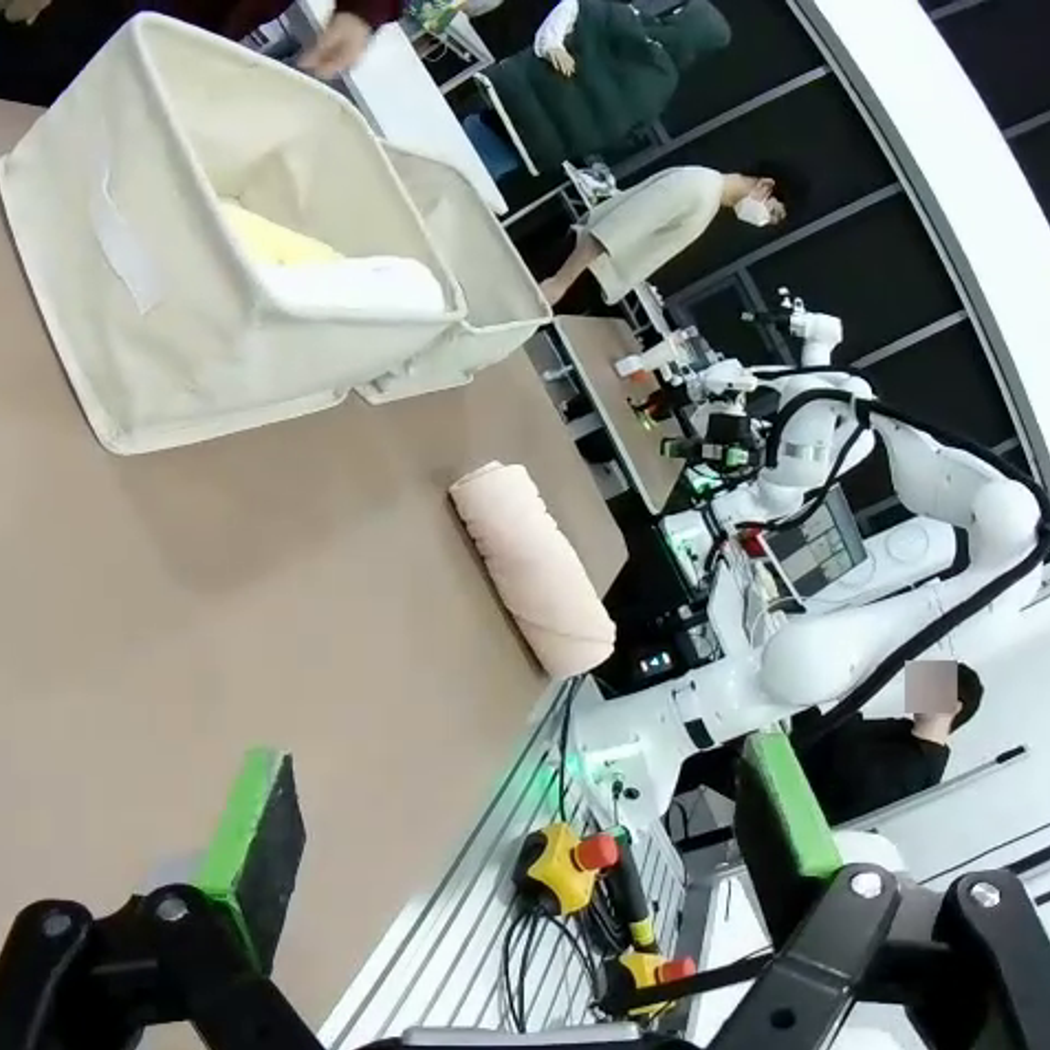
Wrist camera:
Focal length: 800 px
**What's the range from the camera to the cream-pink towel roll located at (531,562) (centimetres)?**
That's 72.6 centimetres.

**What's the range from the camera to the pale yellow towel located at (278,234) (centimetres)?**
That's 52.6 centimetres.

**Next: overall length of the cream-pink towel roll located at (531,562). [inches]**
Estimated 8.3 inches.

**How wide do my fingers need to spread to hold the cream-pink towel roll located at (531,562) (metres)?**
Close to 0.082 metres.

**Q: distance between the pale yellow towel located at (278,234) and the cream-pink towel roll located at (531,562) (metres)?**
Close to 0.363 metres.

